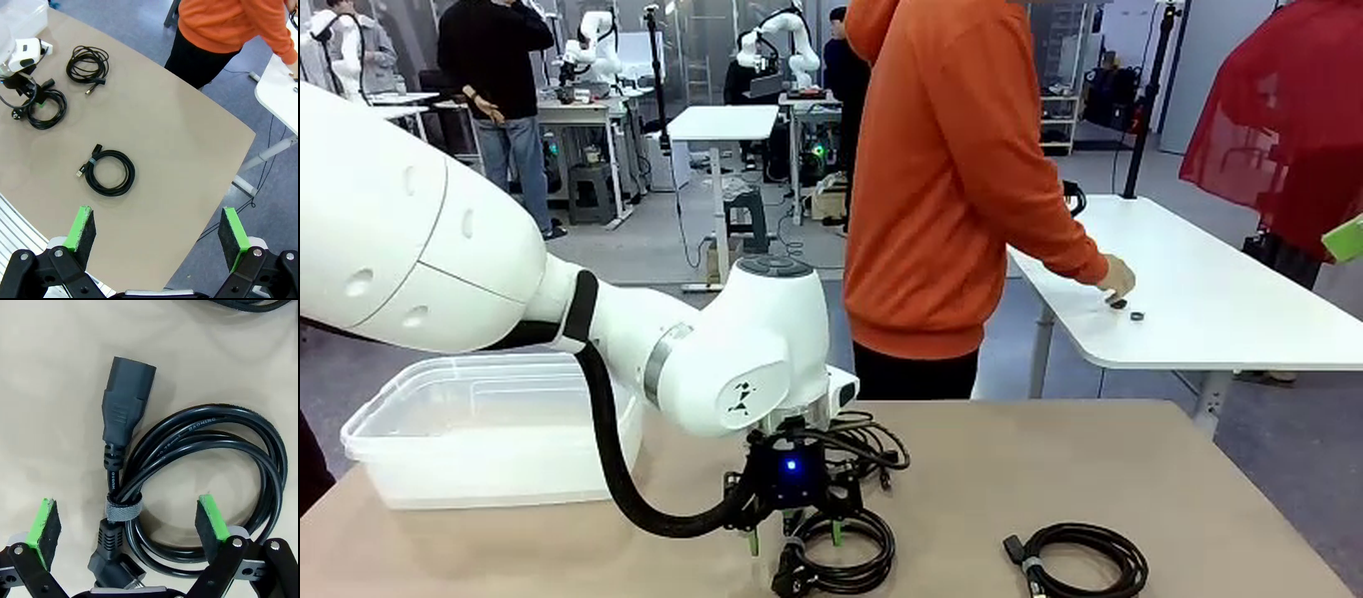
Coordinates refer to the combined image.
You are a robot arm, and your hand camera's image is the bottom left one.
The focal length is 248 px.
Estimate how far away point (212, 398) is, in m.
0.142
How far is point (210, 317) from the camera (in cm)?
12.5
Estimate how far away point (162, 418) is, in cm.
14.4
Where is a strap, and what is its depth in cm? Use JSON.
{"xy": [123, 510], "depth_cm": 13.9}
